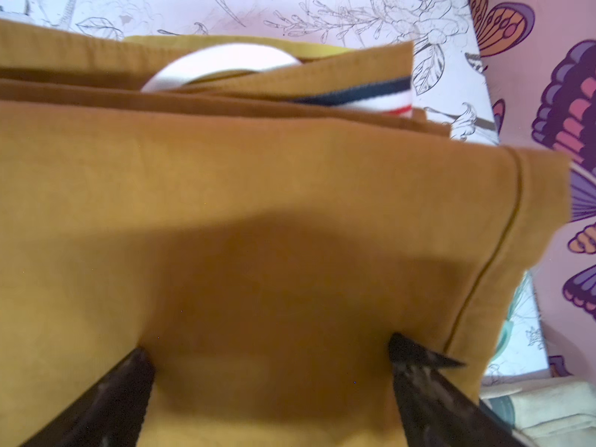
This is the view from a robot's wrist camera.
To line the gripper up with the cloth at (552,408), it needs to move 27.0 centimeters right.
In the tool frame, the up-or-down offset from the tool line to the cloth at (552,408) is 17.1 centimeters down.
